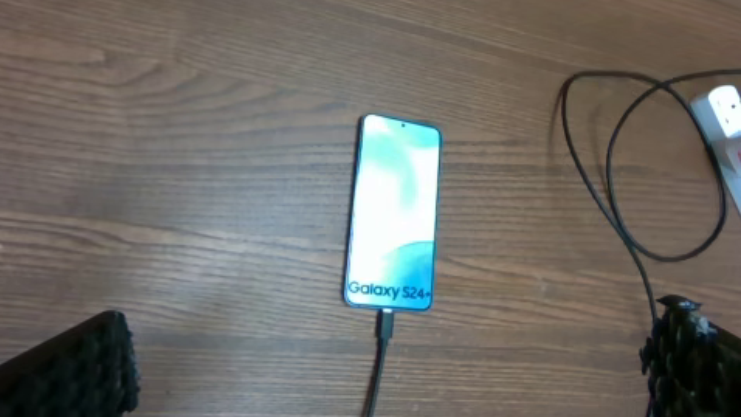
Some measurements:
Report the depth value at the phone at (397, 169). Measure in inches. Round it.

17 in

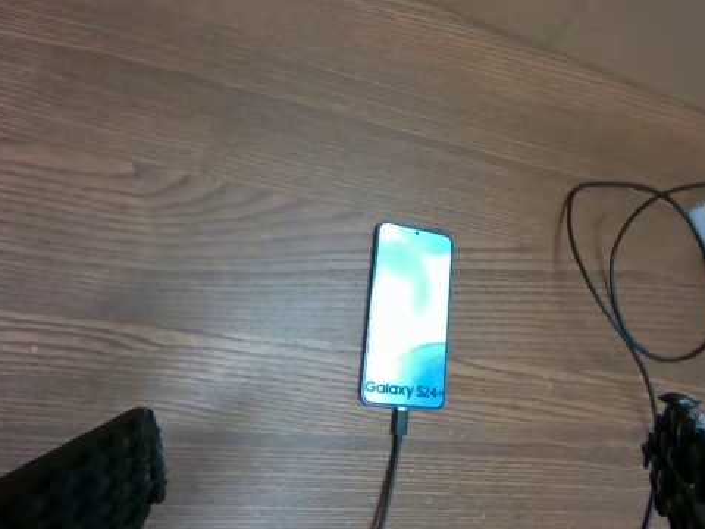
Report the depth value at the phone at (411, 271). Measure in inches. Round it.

17 in

